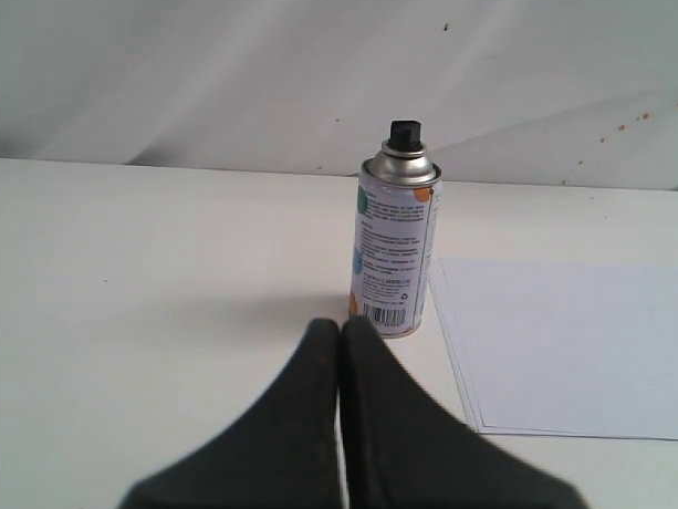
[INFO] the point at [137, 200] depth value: 616 millimetres.
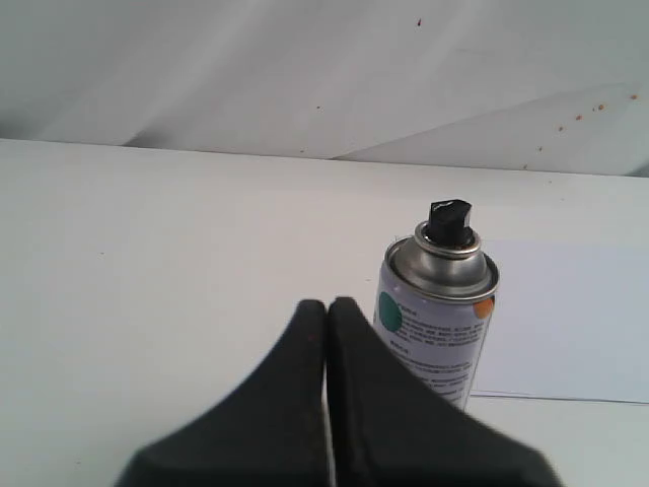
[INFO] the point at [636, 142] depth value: 690 millimetres.
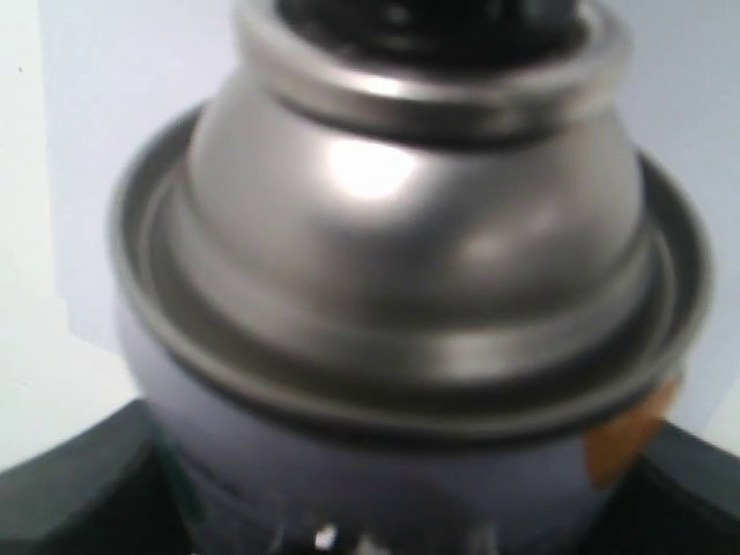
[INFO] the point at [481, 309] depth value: 187 millimetres.
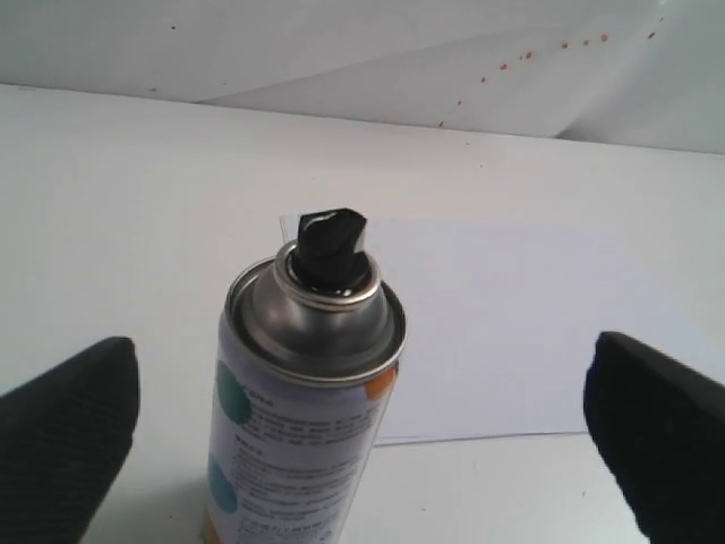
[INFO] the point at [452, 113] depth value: 645 millimetres.
